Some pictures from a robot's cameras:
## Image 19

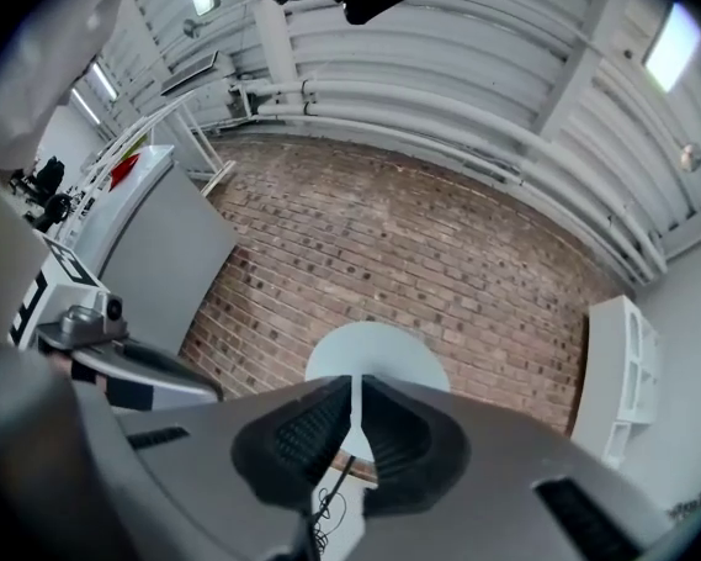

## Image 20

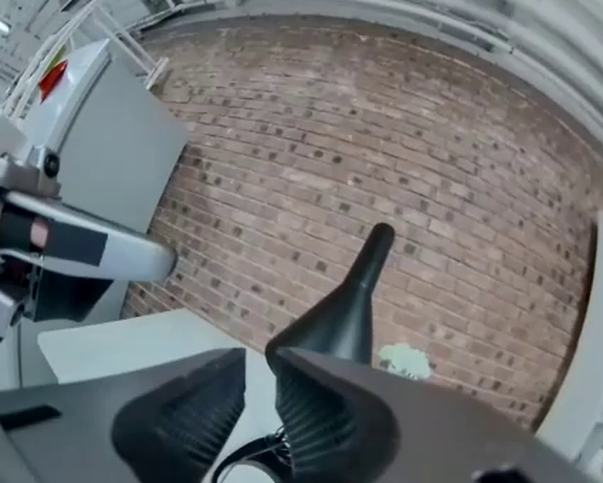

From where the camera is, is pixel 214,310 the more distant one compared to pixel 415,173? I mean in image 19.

No.

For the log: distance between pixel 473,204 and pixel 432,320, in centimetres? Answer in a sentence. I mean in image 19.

The Euclidean distance from pixel 473,204 to pixel 432,320 measures 79.9 centimeters.

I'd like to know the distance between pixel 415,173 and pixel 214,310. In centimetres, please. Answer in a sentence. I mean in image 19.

The distance separating pixel 415,173 and pixel 214,310 is roughly 142.8 centimeters.

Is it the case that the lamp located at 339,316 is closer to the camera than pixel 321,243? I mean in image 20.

Yes.

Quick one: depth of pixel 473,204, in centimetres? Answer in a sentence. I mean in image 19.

The depth of pixel 473,204 is 97.5 centimeters.

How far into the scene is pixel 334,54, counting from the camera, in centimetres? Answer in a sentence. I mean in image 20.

The camera sees pixel 334,54 at a depth of 89.3 centimeters.

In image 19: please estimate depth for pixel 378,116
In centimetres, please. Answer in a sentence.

The estimated depth of pixel 378,116 from the camera is 93.2 centimeters.

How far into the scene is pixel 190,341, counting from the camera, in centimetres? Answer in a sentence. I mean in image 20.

Judging by eye, pixel 190,341 is 62.6 centimeters from the camera.

